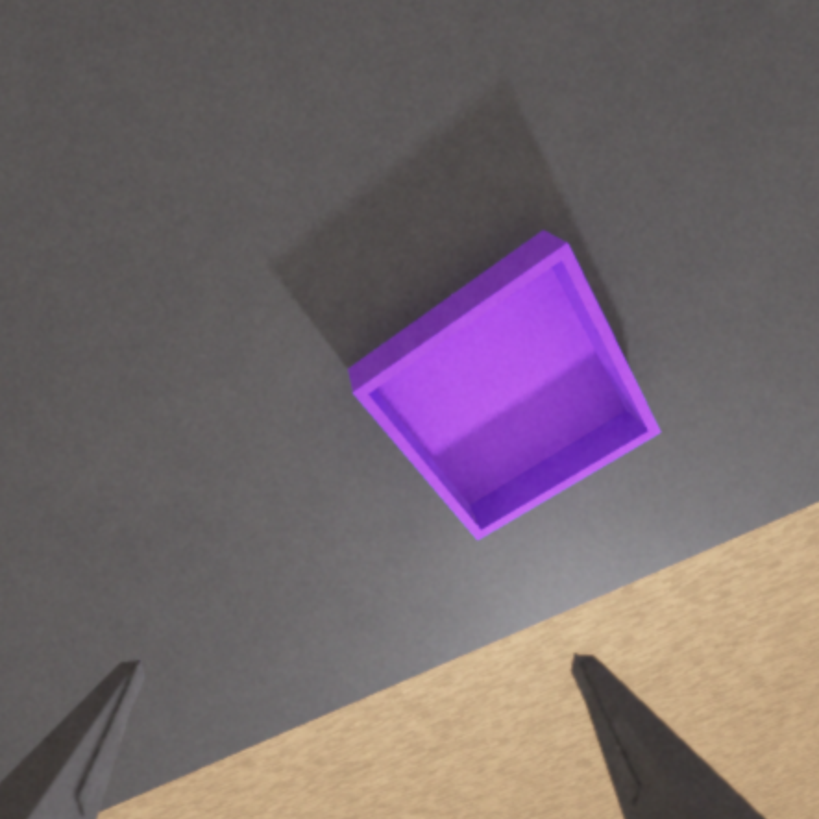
<question>Moving forward 69 millimetres along where it's aimed, does the hand stay short of the tray at column 507, row 389?</question>
<answer>Yep</answer>
<question>Which one is less far from the gripper tips: point column 586, row 592 or point column 134, row 270?</question>
<answer>Point column 134, row 270</answer>
<question>In the wrist camera image, what side-to-side and up-down translation aligns the tool tip with the tray at column 507, row 389? I need it in mm. A rough figure will do. Spell it out.</question>
<answer>Seventy-six millimetres to the right / five millimetres up</answer>
